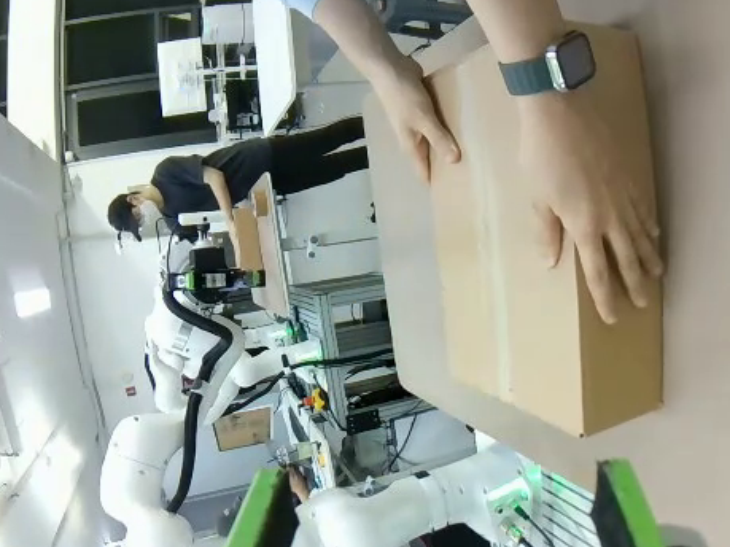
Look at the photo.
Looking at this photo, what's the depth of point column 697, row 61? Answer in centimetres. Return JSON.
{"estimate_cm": 39.8}
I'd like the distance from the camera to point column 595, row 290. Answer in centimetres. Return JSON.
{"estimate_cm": 44.1}
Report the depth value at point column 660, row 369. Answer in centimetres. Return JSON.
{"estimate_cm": 49.0}
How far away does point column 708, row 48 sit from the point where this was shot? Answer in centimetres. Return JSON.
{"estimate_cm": 38.2}
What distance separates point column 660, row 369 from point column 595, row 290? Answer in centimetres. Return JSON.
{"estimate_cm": 12.9}
